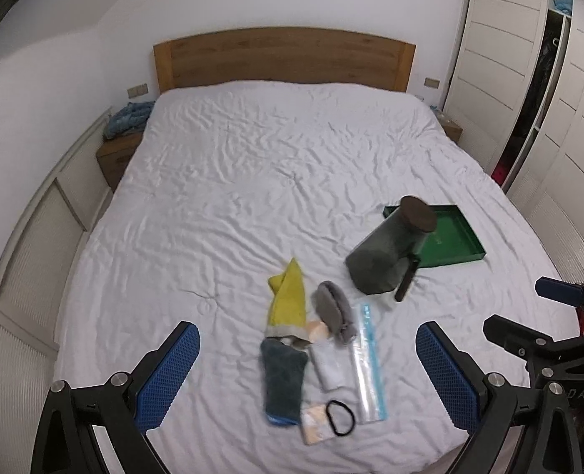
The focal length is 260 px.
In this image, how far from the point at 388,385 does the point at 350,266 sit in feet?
0.968

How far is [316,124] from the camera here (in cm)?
115.3

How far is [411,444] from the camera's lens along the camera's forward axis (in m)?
0.336

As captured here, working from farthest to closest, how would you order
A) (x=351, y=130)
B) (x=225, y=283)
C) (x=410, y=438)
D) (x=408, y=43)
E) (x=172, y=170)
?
1. (x=408, y=43)
2. (x=351, y=130)
3. (x=172, y=170)
4. (x=225, y=283)
5. (x=410, y=438)

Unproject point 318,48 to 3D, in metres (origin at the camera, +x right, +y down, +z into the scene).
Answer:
(0.174, -1.381, 1.498)

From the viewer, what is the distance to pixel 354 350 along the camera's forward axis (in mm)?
474

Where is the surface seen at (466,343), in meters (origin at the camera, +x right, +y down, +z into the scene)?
(0.412, 0.249, 0.466)

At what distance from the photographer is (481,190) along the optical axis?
87.5 centimetres

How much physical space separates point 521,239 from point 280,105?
1.281 m

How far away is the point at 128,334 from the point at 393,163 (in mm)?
1048

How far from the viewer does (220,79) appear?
1.602 metres

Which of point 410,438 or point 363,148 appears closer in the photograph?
point 410,438

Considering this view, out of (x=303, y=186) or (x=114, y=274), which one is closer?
(x=114, y=274)

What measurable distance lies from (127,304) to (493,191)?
140.3 cm

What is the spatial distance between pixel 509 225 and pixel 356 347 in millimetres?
809

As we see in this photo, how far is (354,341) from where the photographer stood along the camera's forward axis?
48.8 cm

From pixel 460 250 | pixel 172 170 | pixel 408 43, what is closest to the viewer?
pixel 460 250

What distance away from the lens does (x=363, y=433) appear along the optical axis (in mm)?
359

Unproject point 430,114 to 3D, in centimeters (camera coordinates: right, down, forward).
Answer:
(86.6, -79.7, 132.8)

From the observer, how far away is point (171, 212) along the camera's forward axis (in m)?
0.725

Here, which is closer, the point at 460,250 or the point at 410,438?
the point at 410,438

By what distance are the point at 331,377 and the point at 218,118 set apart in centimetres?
121.0

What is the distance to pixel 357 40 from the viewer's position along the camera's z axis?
1457 mm
